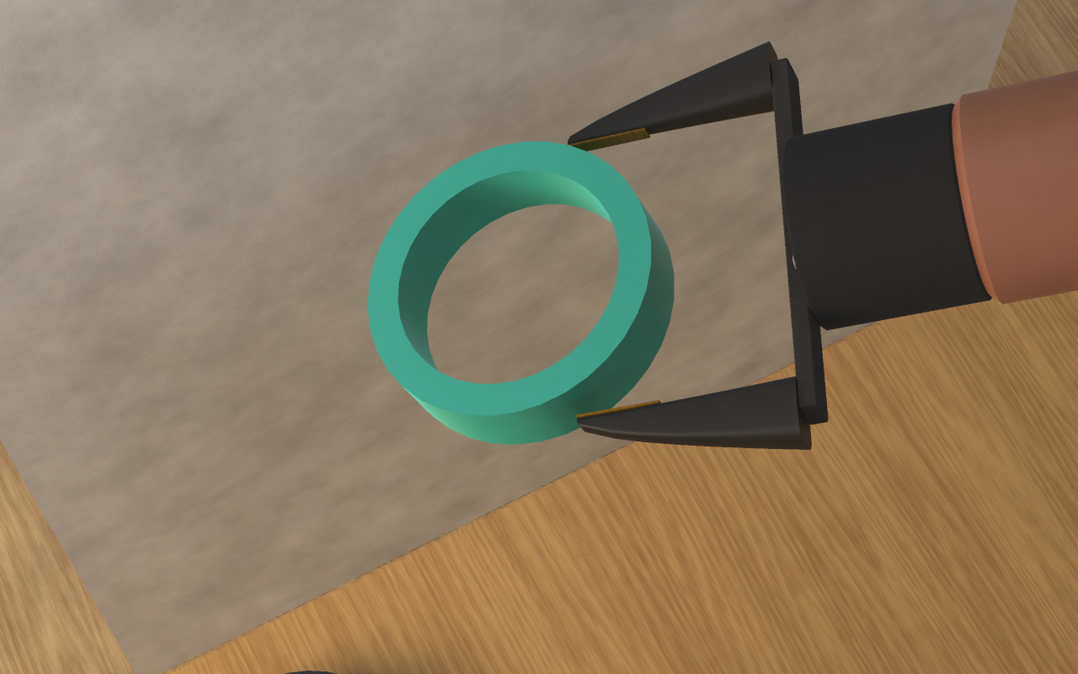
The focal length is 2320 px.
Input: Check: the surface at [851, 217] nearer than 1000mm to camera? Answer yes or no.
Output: Yes
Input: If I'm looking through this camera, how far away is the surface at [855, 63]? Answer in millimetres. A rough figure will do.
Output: 1403
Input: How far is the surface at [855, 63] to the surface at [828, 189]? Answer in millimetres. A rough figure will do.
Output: 729
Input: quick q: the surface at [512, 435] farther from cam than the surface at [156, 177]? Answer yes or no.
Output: No
